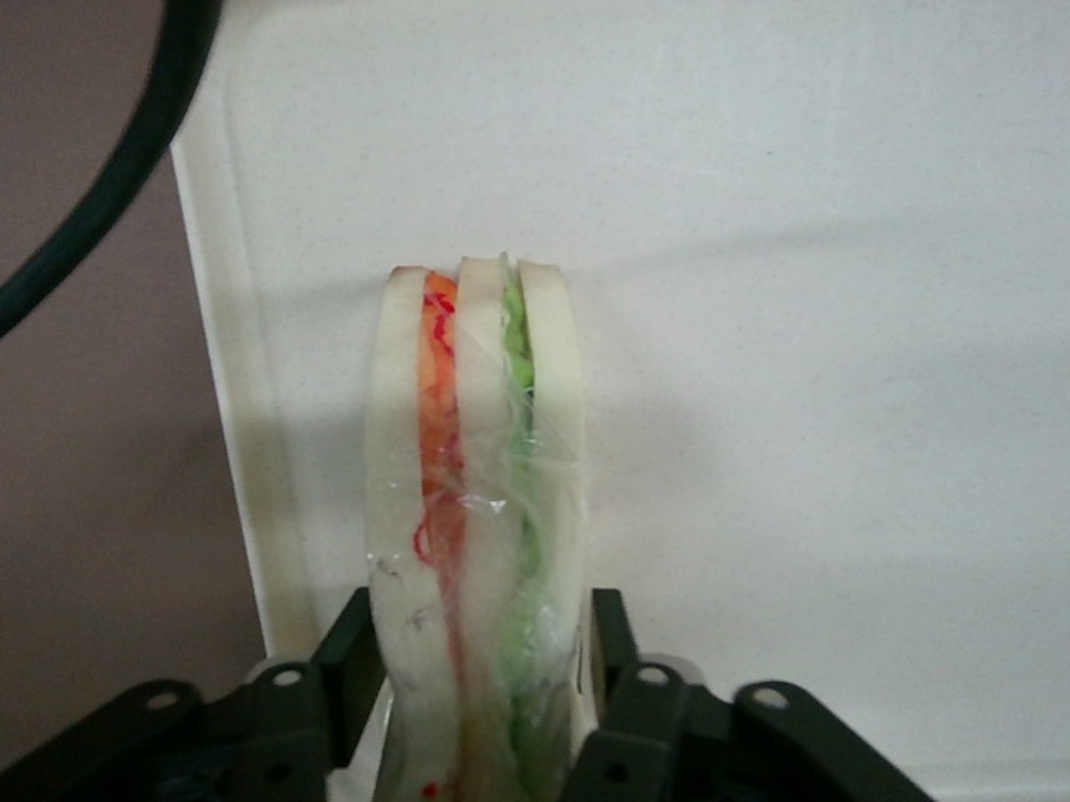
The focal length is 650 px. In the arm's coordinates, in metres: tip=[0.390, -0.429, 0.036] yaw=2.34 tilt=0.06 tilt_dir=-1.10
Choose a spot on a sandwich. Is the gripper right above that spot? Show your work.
Sandwich: at (477, 552)
Where the gripper would land: (491, 617)
Error right in the picture ≈ 0.001 m
Error up in the picture ≈ 0.028 m
Picture right, in the arm's axes = (cos(yaw), sin(yaw)) = (cos(2.34), sin(2.34)) = (-0.696, 0.718)
Picture up, in the arm's axes = (-sin(yaw), cos(yaw)) = (-0.718, -0.696)
Move = error right × picture right + error up × picture up = 0.001 × (-0.696, 0.718) + 0.028 × (-0.718, -0.696) = (-0.021, -0.019) m
New position = tip + move = (0.390, -0.429) + (-0.021, -0.019) = (0.369, -0.448) m
Length of the move = √((-0.021)² + (-0.019)²) = 0.028 m
Lined up (within 0.02 m)? 0.028 ≥ 0.02, so no
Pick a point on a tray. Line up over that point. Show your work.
Tray: at (803, 336)
Where the gripper would land: (491, 617)
Error right in the picture ≈ 0.085 m
Error up in the picture ≈ 0.069 m
Picture right, in the arm's axes = (cos(yaw), sin(yaw)) = (cos(2.34), sin(2.34)) = (-0.696, 0.718)
Picture up, in the arm's axes = (-sin(yaw), cos(yaw)) = (-0.718, -0.696)
Move = error right × picture right + error up × picture up = 0.085 × (-0.696, 0.718) + 0.069 × (-0.718, -0.696) = (-0.109, 0.013) m
New position = tip + move = (0.390, -0.429) + (-0.109, 0.013) = (0.281, -0.416) m
Length of the move = √((-0.109)² + 0.013²) = 0.110 m
Lined up before the move (within 0.02 m)? 0.110 ≥ 0.02, so no
